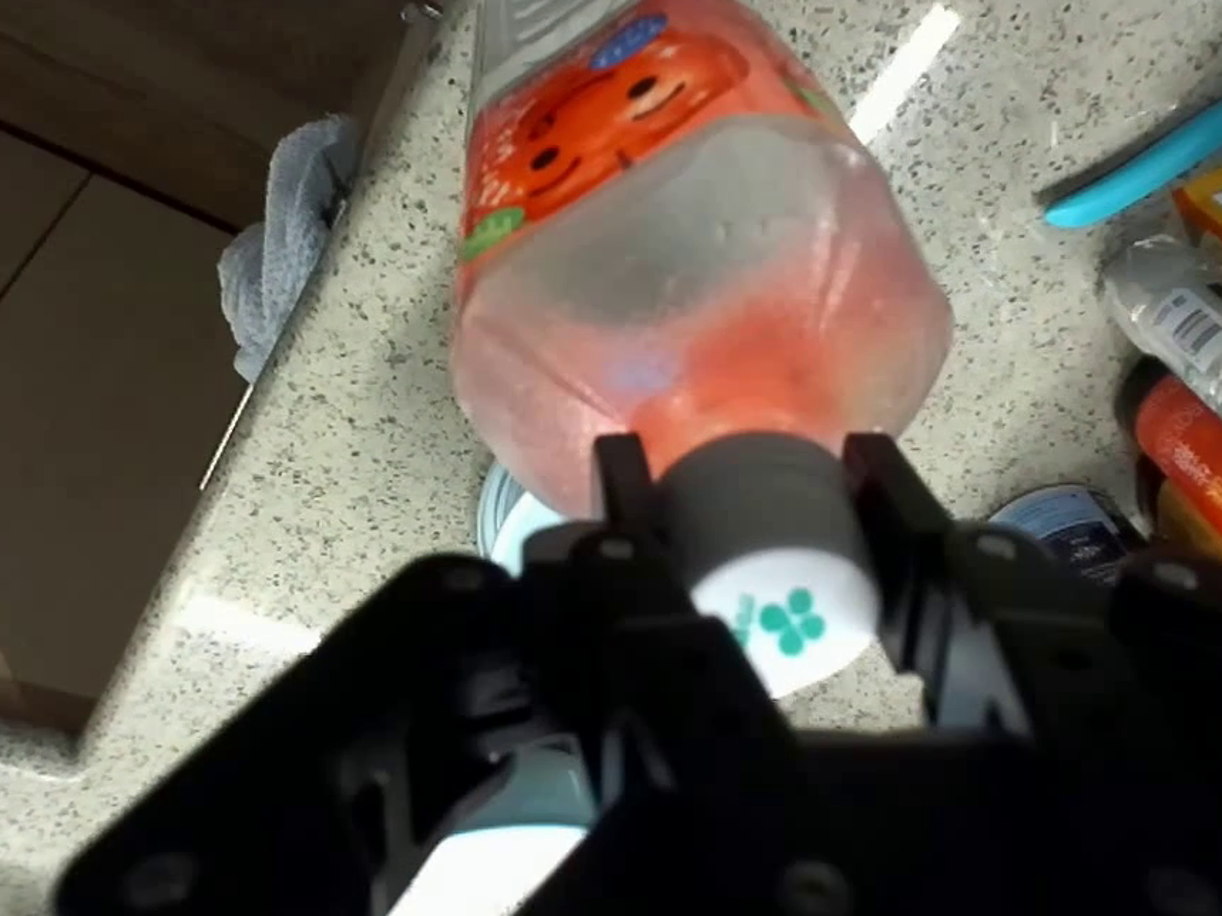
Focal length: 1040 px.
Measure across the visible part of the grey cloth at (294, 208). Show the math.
Actual size ~ 13.8 cm
Edge pixels: (232, 333), (341, 117)
Size in pixels = sqrt((341 - 232)**2 + (333 - 117)**2) = 242 px
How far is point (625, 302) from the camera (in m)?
0.178
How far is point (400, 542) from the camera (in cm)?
53.4
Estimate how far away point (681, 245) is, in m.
0.177
